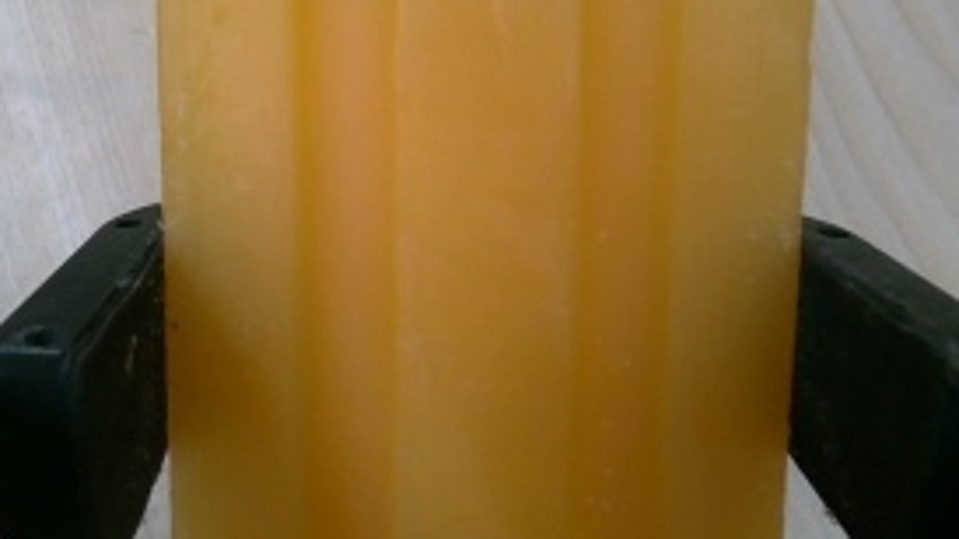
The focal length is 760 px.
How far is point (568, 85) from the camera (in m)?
0.074
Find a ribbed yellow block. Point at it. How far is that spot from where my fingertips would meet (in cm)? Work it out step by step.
Where the fingertips would meet: at (451, 232), depth: about 11.2 cm
Ribbed yellow block: at (484, 243), depth: about 7.5 cm
Ahead = object depth - fingertip depth = 7.5 - 11.2 = -3.7 cm
Right of the fingertips: about 0.0 cm
Down from the fingertips: about -0.1 cm
Distance = sqrt(ahead^2 + right^2 + down^2) = sqrt((-3.7)^2 + 0.0^2 + (-0.1)^2) = 3.7 cm
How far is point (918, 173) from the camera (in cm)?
20.3
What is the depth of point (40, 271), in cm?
18.8
